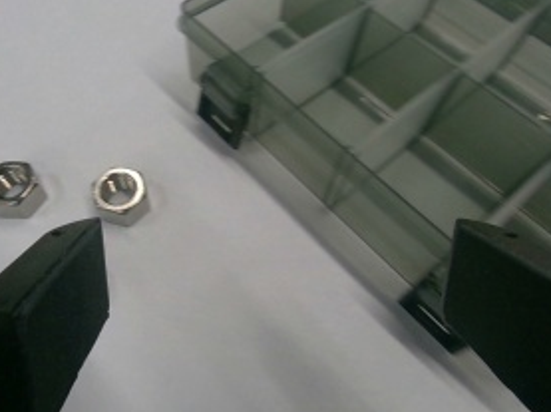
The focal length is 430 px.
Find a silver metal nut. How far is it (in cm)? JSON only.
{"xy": [122, 202], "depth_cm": 18.3}
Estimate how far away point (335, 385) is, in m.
0.15
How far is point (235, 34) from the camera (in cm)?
21.5
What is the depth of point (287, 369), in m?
0.15
